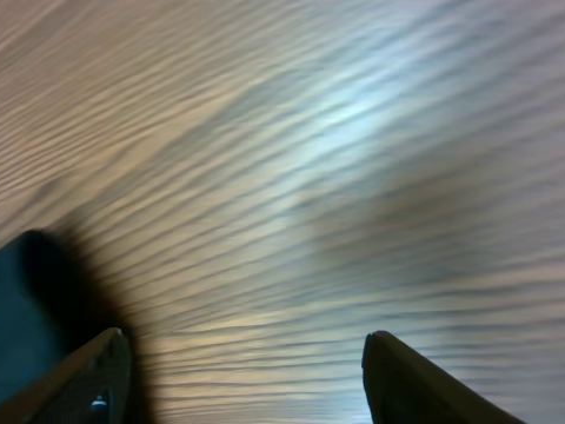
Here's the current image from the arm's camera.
Q1. What's the camera depth reading for point column 159, row 270?
A1. approximately 23.3 centimetres

Q2. Between point column 77, row 85 and point column 233, row 121, what's the distance?
A2. approximately 10.9 centimetres

Q3. is point column 470, row 304 nearer to camera compared to point column 77, row 94
Yes or no?
A3. yes

Q4. Point column 77, row 85 is how far from the camera?
A4. approximately 22.7 centimetres

Q5. Point column 233, row 121 is how far from the camera?
A5. approximately 20.5 centimetres

